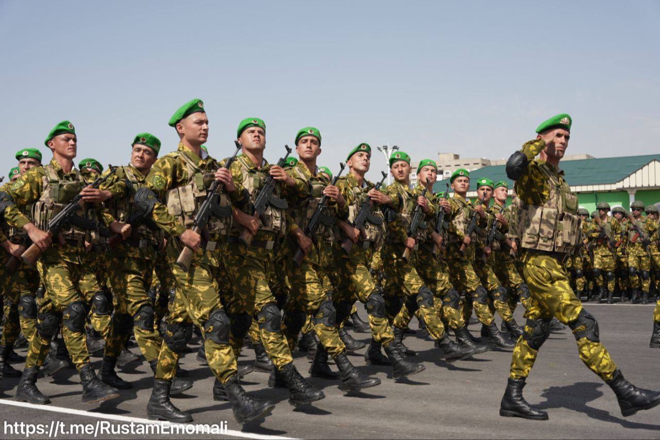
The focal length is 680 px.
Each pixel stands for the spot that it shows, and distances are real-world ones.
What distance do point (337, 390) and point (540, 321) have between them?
2110 millimetres

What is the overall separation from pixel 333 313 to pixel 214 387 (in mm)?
1283

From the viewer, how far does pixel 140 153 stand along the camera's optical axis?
7691 mm

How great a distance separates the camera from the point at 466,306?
9.93 meters

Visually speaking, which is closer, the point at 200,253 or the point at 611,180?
the point at 200,253

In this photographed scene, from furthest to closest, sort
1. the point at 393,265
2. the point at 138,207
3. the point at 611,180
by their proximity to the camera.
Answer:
the point at 611,180 > the point at 393,265 > the point at 138,207

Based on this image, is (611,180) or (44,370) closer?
(44,370)

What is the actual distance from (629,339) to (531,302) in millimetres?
5538

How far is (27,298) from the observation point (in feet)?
24.4

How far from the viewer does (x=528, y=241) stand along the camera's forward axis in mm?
5535

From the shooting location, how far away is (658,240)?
52.6 ft

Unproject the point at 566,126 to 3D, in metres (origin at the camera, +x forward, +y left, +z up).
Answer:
(5.68, -1.98, 0.78)

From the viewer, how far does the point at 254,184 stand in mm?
6082

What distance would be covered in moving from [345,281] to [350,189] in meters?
1.06

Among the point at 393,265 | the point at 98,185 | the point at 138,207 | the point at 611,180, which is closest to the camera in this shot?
the point at 138,207

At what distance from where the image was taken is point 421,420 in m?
5.33

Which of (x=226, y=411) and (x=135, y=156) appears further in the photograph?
(x=135, y=156)

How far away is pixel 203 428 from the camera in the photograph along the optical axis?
16.5ft

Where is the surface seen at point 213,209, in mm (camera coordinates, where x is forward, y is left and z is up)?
(5387, 925, 86)

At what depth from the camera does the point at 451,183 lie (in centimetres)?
1053

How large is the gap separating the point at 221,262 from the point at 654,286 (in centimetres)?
1706

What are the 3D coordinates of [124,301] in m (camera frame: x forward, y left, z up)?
(6.64, 2.01, -0.79)

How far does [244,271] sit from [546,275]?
247cm
